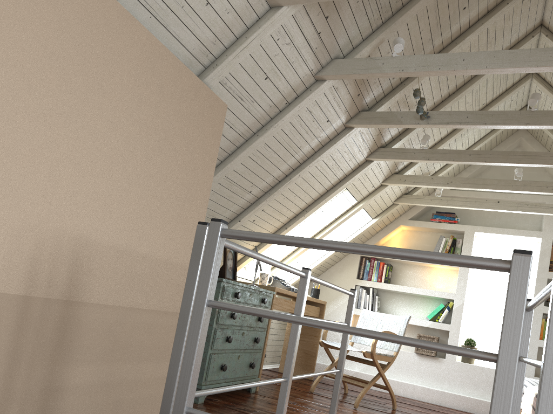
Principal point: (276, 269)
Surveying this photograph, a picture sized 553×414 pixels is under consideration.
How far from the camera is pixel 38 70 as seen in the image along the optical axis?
1.34 meters

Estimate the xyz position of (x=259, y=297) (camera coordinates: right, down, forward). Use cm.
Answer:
(-12, 21, 337)

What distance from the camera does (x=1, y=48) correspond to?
1240mm

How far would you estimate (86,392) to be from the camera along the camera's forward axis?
1670mm

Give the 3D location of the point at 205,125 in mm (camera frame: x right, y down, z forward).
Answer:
(-315, -633, 2103)

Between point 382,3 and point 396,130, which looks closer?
point 382,3

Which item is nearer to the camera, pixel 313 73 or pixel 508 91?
pixel 313 73

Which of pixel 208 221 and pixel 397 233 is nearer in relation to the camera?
pixel 208 221

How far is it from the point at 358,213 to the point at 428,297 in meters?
1.20

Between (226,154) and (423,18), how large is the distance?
1.29 m

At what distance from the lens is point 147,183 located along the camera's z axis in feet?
5.95

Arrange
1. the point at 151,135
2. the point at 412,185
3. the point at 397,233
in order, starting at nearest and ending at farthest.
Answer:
the point at 151,135 < the point at 412,185 < the point at 397,233

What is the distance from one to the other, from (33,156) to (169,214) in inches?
25.7

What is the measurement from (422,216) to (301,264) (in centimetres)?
148

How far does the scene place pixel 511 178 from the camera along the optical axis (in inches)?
195

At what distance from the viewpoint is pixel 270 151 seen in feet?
9.36

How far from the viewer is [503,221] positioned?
194 inches

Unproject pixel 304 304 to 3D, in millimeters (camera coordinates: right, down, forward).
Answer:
(114, 144, 1907)

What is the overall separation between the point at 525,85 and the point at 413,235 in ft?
5.99

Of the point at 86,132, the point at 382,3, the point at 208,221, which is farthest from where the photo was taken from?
the point at 208,221

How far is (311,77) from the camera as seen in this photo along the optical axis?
97.9 inches

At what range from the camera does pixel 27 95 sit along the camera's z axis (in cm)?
132

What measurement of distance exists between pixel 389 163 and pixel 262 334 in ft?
5.67
